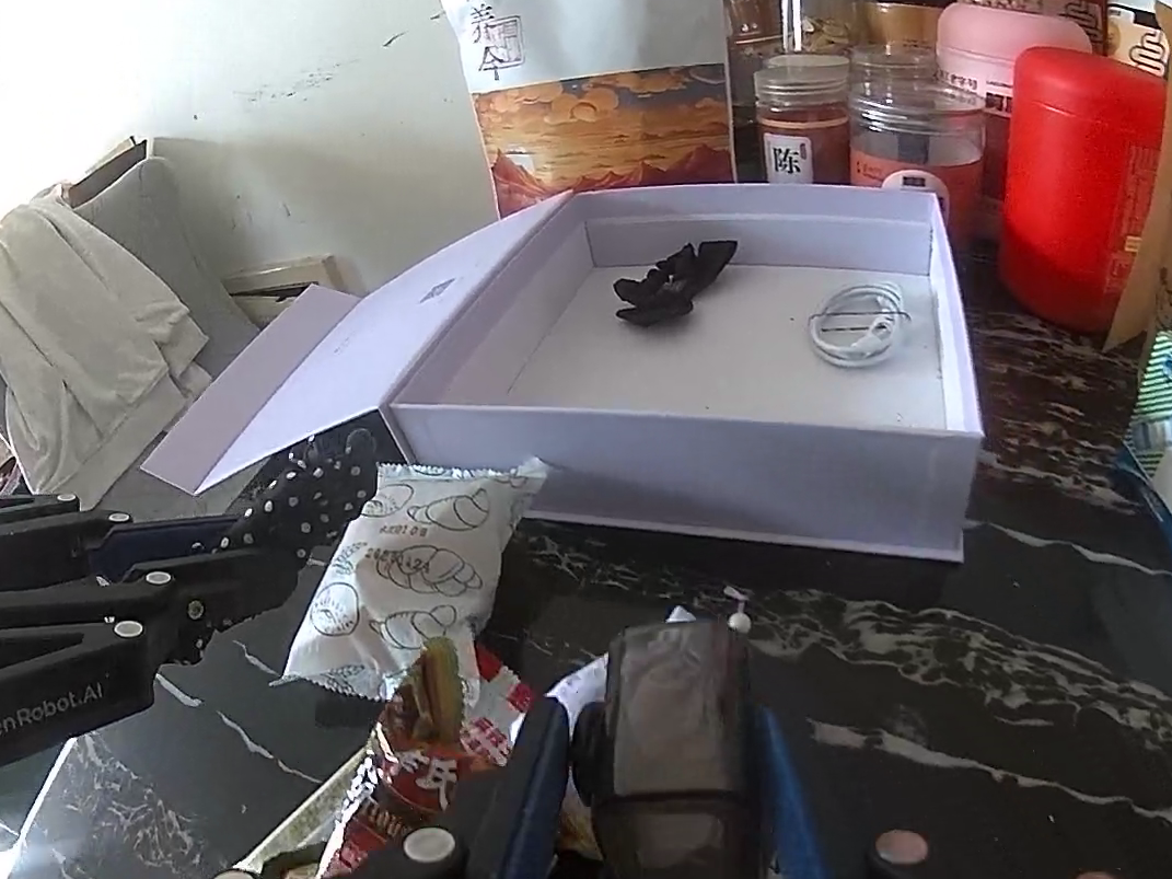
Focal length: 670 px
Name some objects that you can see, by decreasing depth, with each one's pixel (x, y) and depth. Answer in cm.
black hair clip: [669, 290], 36.2 cm
white coiled cable: [857, 325], 33.7 cm
white cardboard box: [506, 346], 33.6 cm
red plastic canister: [1085, 148], 24.4 cm
white snack packet: [421, 561], 22.6 cm
red snack packet: [422, 743], 15.7 cm

